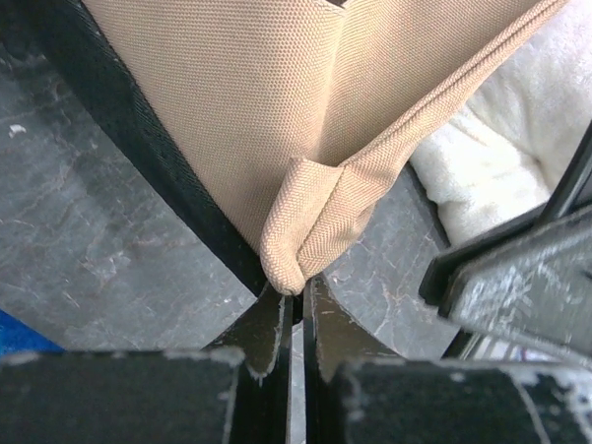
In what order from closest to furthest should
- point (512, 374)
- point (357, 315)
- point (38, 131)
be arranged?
point (512, 374)
point (38, 131)
point (357, 315)

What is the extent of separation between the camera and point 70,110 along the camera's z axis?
0.989ft

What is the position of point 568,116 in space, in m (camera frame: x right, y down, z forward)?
(0.300, -0.116, 0.458)

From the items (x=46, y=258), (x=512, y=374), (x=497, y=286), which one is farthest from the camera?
(x=46, y=258)

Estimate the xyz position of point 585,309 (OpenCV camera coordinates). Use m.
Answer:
(0.074, 0.022, 0.106)

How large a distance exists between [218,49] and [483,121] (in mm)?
491

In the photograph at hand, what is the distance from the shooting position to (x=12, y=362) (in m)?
0.03

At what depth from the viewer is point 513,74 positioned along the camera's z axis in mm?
485

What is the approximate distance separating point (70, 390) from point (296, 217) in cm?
8.3

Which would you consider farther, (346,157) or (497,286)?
(346,157)

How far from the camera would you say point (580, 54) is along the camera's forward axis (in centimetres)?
43.6

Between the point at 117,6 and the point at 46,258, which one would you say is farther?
the point at 46,258

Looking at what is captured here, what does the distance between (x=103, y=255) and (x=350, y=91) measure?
0.22 metres

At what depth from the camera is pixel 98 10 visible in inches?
5.21

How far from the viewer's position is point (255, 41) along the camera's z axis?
0.11 meters

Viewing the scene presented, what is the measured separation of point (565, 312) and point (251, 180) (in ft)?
0.30

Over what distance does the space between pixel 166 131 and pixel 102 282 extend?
16.3 cm

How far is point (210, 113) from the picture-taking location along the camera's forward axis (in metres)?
0.13

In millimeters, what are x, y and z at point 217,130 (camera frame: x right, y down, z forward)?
(-24, -28, 129)

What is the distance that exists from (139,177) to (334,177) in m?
0.24

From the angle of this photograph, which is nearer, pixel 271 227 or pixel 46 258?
pixel 271 227

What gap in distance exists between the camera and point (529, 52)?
1.544 feet

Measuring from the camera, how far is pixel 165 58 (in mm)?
127
